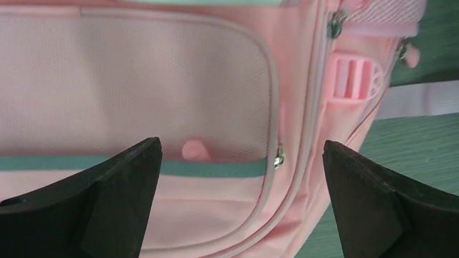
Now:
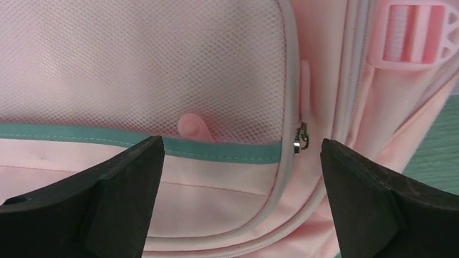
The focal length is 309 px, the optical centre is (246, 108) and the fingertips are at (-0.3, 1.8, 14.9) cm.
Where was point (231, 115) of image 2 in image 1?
[226, 140]
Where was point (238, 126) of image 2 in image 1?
[232, 149]
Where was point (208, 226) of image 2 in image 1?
[202, 234]
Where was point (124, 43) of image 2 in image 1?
[130, 81]
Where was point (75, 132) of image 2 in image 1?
[75, 161]
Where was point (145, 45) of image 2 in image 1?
[150, 83]
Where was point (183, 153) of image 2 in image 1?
[186, 173]
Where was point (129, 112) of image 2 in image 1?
[133, 140]
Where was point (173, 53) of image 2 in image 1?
[176, 90]
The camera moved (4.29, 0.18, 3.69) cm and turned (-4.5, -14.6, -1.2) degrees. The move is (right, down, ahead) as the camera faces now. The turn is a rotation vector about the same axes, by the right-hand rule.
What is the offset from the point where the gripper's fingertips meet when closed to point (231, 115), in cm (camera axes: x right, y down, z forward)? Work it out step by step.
Same point in image 1: (226, 140)
Lens distortion: small
With the camera's turn undone = (226, 140) rotated by (4.5, 14.6, 1.2) degrees = (305, 116)
Disparity in x = 305 - 231 = 74 px
Pixels from centre = 305 - 246 = 59 px
Depth = (focal length · move right - pixels from centre · move ahead) / disparity = (309 · 4.29 - 59 · 3.69) / 74 = (1325.61 - 217.71) / 74 = 1107.9 / 74 = 15.0 cm
Right of the camera = (x - centre x) · depth / focal length = (231 - 246) · 15.0 / 309 = -0.7 cm
Down from the camera = (y - centre y) · depth / focal length = (115 - 108) · 15.0 / 309 = 0.3 cm
From the fingertips = (right, down, depth) - fingertips = (-0.7, 0.3, 15.0) - (-0.3, 1.8, 14.9) = (-0.4, -1.5, 0.1) cm
Between the fingers? maybe
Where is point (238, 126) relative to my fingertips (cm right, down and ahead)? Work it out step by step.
Same point in image 1: (232, 149)
Lens distortion: small
With the camera's turn undone = (232, 149) rotated by (4.5, 14.6, 1.2) degrees = (311, 126)
Disparity in x = 311 - 238 = 73 px
Pixels from centre = 311 - 246 = 65 px
Depth = (focal length · move right - pixels from centre · move ahead) / disparity = (309 · 4.29 - 65 · 3.69) / 73 = (1325.61 - 239.85) / 73 = 1085.76 / 73 = 14.9 cm
Right of the camera = (x - centre x) · depth / focal length = (238 - 246) · 14.9 / 309 = -0.4 cm
Down from the camera = (y - centre y) · depth / focal length = (126 - 108) · 14.9 / 309 = 0.9 cm
From the fingertips = (right, down, depth) - fingertips = (-0.4, 0.9, 14.9) - (-0.3, 1.8, 14.9) = (-0.1, -0.9, 0.0) cm
Between the fingers? maybe
